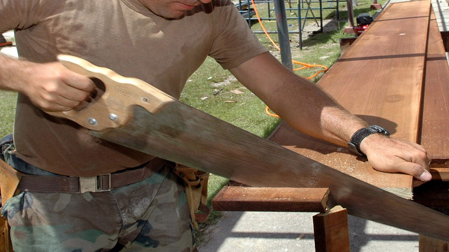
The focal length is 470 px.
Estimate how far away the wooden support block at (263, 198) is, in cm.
123.8
